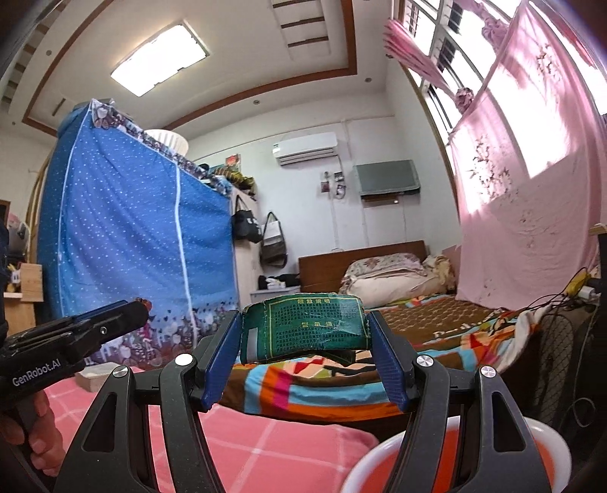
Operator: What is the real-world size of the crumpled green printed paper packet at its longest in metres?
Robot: Approx. 0.061m
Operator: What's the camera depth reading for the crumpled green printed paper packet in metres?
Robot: Approx. 0.102m
